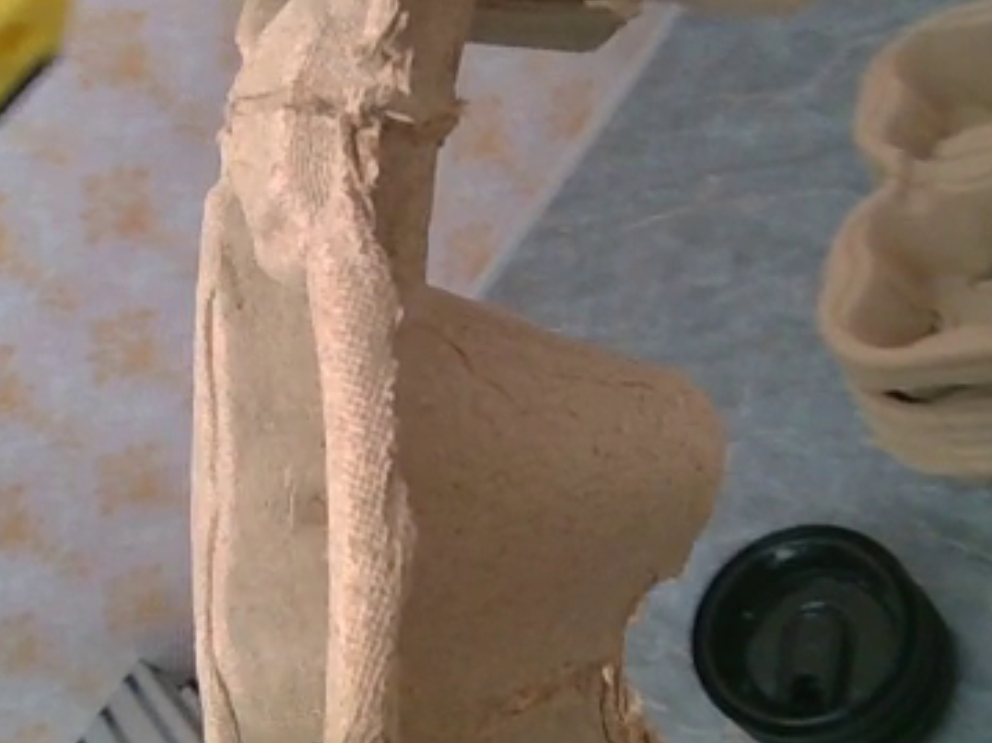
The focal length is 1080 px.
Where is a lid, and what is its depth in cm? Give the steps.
Position in the image: (822, 650)
Edges: (747, 728), (904, 572)
Apparent size = sqrt((904 - 747)^2 + (728 - 572)^2) = 221 px
Real size ≈ 8.3 cm
Distance from the camera = focal length * real size / apparent size = 1080 * 8.3 / 221 = 40.6 cm
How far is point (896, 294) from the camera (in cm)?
42.7
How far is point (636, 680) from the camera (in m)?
0.520
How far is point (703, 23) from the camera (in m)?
0.754
